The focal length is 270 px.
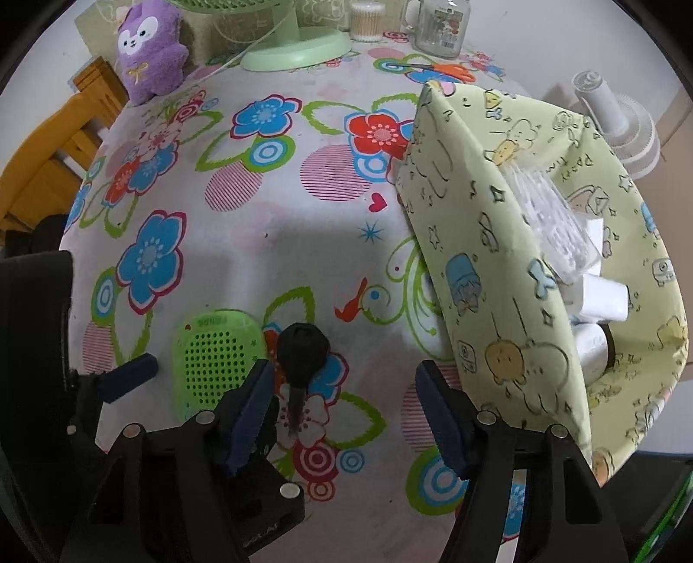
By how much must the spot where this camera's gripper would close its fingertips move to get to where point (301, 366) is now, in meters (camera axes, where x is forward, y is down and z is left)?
(0.026, 0.006, 0.027)

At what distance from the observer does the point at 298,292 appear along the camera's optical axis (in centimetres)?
17.2

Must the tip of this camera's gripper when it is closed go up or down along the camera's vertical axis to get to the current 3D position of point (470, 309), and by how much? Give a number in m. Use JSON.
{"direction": "up", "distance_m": 0.030}

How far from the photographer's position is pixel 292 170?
19.9cm

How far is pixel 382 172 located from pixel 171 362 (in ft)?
0.72

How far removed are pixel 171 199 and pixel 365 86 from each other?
24.3 centimetres

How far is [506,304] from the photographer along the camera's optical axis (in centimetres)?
8.4

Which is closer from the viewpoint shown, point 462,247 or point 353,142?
point 462,247

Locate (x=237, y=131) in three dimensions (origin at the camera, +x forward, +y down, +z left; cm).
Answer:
(22.0, -17.0, 11.0)

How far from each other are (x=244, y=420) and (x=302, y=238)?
0.13m

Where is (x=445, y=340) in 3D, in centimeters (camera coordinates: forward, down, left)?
(16.1, 2.8, -6.5)

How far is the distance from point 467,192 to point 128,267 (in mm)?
260

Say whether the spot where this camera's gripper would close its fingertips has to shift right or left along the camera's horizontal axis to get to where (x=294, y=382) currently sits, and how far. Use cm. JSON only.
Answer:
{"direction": "left", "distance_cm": 3.1}

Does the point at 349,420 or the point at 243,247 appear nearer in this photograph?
the point at 349,420

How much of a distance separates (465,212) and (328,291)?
0.328ft

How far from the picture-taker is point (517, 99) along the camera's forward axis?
0.325ft

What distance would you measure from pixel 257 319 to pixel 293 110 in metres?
0.22

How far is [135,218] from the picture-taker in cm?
19.7

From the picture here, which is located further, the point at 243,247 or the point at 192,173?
the point at 192,173

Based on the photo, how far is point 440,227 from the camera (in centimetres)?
12.8

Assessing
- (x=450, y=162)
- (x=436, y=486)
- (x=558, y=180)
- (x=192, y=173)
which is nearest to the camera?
(x=450, y=162)

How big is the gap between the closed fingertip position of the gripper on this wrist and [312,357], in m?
0.03

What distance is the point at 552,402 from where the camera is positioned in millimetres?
63

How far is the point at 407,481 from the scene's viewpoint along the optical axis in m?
0.14

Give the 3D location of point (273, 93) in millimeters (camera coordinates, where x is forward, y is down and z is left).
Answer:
(238, -238, 83)

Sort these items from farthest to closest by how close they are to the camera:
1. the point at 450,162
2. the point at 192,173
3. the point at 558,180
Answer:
1. the point at 192,173
2. the point at 558,180
3. the point at 450,162

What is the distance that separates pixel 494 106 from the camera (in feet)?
0.34
